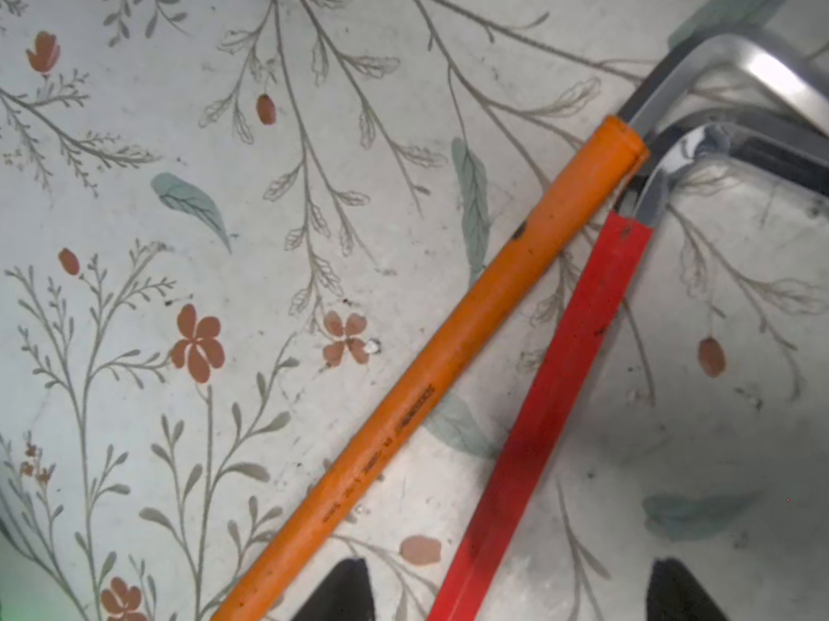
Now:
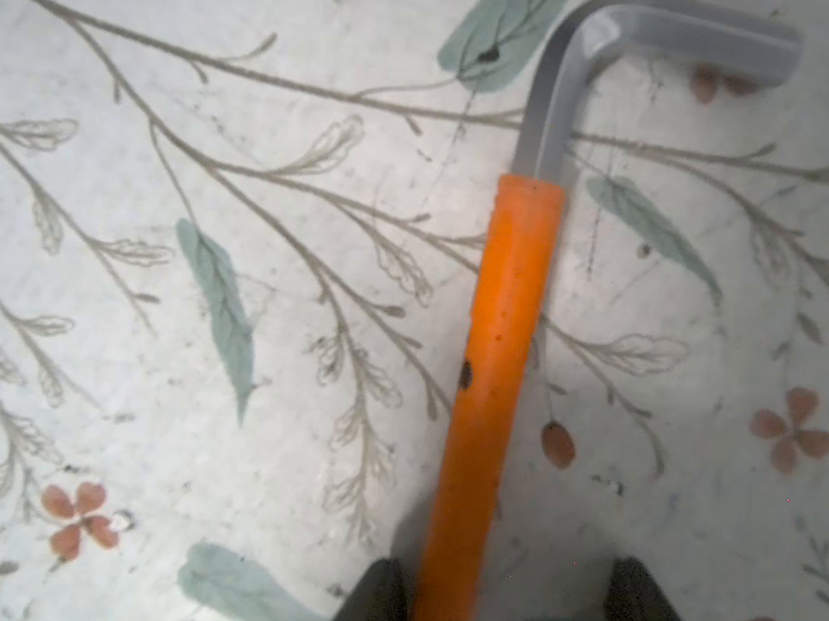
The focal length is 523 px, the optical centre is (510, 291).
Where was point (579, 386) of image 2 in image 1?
[738, 313]
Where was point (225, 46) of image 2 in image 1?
[511, 18]
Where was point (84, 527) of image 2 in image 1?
[347, 345]
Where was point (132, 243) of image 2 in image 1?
[419, 149]
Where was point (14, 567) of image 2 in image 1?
[296, 363]
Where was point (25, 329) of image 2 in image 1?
[338, 198]
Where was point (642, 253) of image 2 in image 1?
[811, 214]
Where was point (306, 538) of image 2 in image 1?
[501, 387]
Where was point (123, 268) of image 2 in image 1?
[410, 166]
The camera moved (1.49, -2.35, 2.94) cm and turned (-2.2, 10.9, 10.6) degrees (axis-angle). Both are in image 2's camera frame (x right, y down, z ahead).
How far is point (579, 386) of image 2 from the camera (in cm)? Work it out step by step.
Match in image 1: (738, 313)
Lens distortion: small
Corrected for the turn = (738, 313) rotated by (2.2, -10.9, -10.6) degrees = (626, 261)
Shift in y = 261 - 386 = -125 px
Pixels from centre = 261 - 291 = -30 px
Depth = (focal length · move down - pixels from centre · move ahead) / shift = (523 · (-2.35) - (-30) · 2.94) / (-125) = (-1229.05 - (-88.2)) / (-125) = -1140.85 / (-125) = 9.1 cm
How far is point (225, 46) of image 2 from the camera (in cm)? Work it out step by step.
Match in image 1: (511, 18)
Lens distortion: small, but non-square pixels can throw off triangulation
Depth ≈ 9.2 cm
